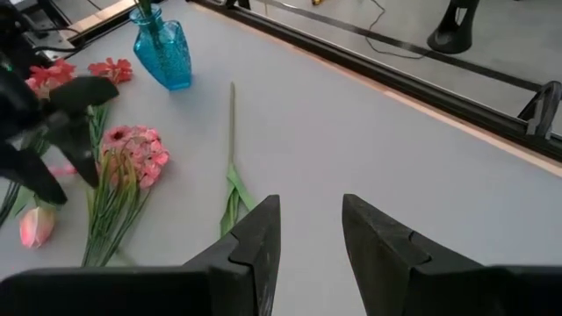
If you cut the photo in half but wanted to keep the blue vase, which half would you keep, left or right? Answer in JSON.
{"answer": "left"}
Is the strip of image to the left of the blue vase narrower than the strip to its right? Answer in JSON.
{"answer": "yes"}
